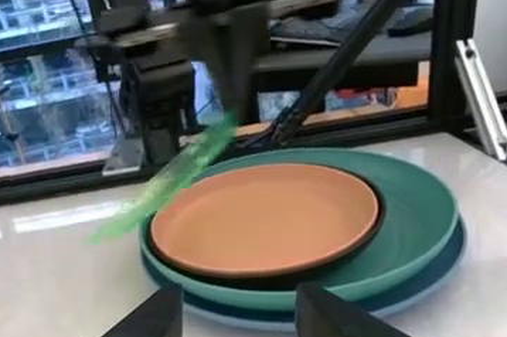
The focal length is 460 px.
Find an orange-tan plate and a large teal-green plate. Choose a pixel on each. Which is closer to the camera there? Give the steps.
Orange-tan plate: pixel (265, 221), depth ≈ 38.7 cm
Large teal-green plate: pixel (407, 244), depth ≈ 33.2 cm
Depths: 33.2 < 38.7
Answer: large teal-green plate
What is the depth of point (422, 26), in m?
0.838
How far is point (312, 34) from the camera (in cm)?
88.8
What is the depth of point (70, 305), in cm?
37.3
